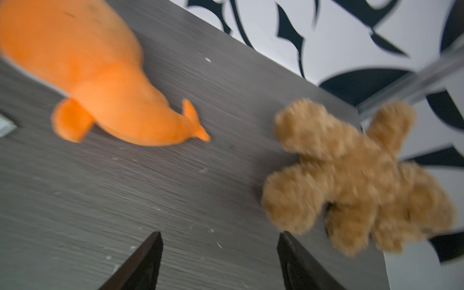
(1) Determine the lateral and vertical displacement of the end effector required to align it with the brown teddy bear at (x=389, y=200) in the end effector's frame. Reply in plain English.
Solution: Shift 8.9 inches right and 2.9 inches down.
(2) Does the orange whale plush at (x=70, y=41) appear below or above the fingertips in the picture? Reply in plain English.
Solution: The orange whale plush at (x=70, y=41) appears above the fingertips in the picture.
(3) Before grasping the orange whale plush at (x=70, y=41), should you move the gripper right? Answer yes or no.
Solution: no
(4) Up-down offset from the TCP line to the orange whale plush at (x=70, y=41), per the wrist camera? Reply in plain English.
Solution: 4.0 inches up.
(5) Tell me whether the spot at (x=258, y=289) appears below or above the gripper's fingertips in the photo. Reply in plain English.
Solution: The spot at (x=258, y=289) appears below the gripper's fingertips in the photo.
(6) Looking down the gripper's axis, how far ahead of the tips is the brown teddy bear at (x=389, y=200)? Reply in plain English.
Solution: 4.2 inches along the approach axis.
